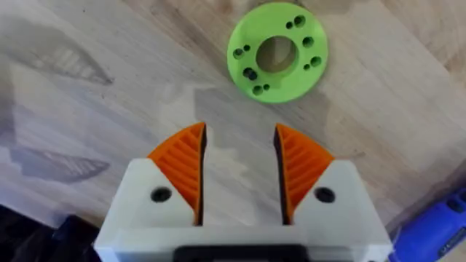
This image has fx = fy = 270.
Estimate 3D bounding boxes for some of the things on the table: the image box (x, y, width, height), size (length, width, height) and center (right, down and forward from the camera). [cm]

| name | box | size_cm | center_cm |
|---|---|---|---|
| green round disc | [227, 3, 101, 100] | [8.6, 8.4, 2.1] | [3.9, -7.0, 24.3] |

